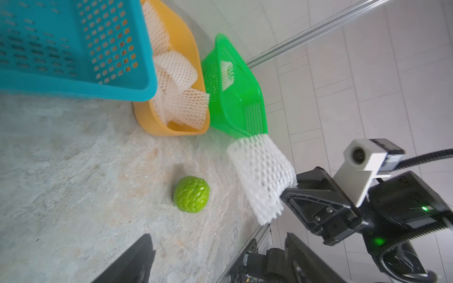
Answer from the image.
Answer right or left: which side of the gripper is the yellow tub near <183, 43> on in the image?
left

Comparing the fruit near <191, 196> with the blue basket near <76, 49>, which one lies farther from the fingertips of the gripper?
the blue basket

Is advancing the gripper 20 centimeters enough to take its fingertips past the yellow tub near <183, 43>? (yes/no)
no

